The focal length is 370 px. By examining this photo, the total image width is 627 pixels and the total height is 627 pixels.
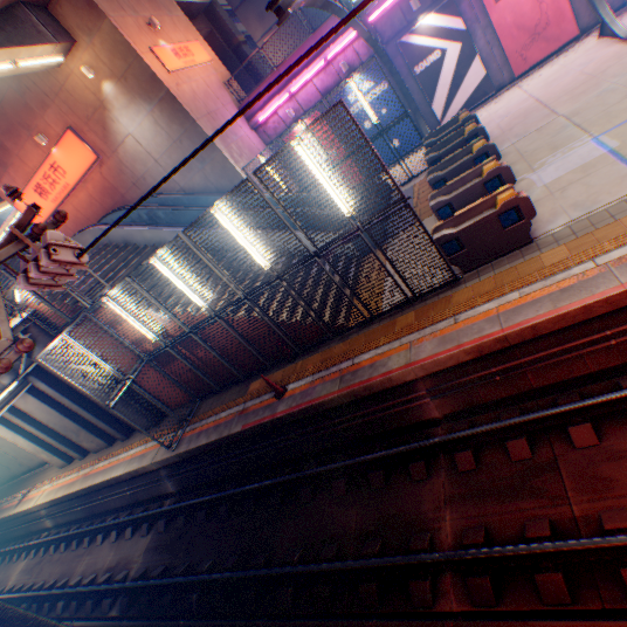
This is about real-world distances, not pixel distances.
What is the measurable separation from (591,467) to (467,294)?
4.04 meters

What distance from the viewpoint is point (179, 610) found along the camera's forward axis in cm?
929

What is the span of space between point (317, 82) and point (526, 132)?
1050cm

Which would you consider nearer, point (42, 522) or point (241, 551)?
point (241, 551)

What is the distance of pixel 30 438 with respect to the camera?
18.5m

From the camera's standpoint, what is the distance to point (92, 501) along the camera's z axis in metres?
16.3

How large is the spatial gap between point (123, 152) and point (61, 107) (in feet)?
9.81

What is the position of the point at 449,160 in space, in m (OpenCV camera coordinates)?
(4.24, -4.73, 11.28)

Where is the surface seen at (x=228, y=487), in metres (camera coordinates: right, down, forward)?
(-2.44, 5.08, 11.21)

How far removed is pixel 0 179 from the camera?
20.4 m

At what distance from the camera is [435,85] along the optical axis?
1700 centimetres

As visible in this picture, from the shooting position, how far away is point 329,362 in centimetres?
1024

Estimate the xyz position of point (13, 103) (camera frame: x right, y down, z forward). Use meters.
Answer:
(-13.60, -9.58, 17.53)

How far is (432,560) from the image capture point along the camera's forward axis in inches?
234

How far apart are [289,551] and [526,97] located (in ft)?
57.9

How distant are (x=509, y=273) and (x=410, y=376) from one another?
313cm

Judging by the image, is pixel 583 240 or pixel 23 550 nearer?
pixel 583 240

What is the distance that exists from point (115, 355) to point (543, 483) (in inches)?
531

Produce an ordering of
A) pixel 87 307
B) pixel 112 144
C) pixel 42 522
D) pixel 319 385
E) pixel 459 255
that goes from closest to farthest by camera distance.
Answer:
pixel 459 255 < pixel 319 385 < pixel 87 307 < pixel 112 144 < pixel 42 522

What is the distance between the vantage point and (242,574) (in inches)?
325

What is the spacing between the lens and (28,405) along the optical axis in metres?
16.3

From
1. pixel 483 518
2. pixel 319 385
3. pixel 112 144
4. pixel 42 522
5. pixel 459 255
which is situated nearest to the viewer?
pixel 483 518

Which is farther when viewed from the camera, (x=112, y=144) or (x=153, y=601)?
(x=112, y=144)
